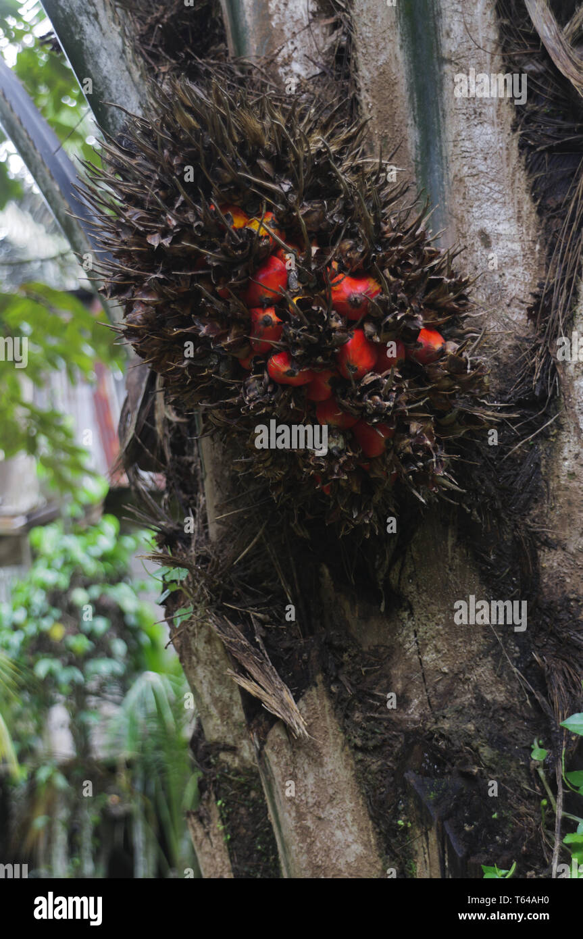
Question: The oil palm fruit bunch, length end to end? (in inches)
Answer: 14.6

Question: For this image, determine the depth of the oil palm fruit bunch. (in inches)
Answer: 28.6

